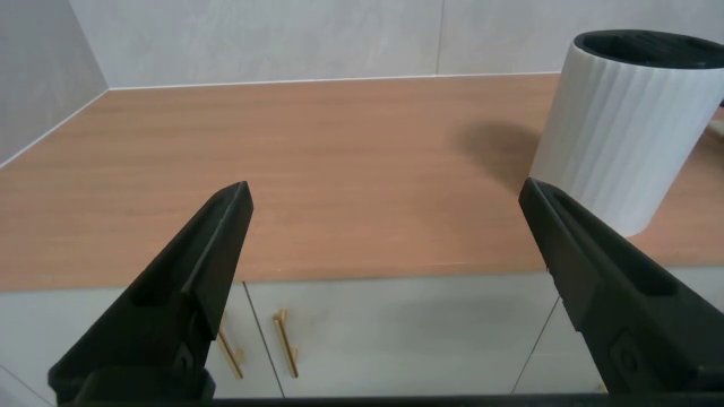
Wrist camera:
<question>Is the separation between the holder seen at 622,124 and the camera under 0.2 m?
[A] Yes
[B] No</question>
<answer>B</answer>
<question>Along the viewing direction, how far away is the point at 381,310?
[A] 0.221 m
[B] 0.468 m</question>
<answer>B</answer>
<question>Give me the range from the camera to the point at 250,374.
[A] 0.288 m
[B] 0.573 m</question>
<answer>B</answer>
